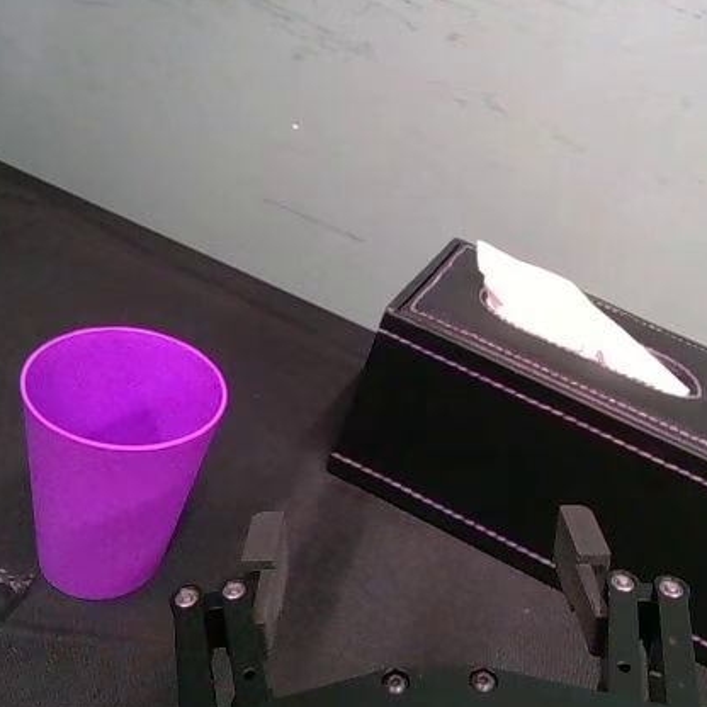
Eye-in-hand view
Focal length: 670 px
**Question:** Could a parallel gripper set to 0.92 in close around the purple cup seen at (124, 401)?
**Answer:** No

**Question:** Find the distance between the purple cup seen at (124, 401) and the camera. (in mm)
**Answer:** 254 mm

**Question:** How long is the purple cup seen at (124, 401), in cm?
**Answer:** 9.3 cm

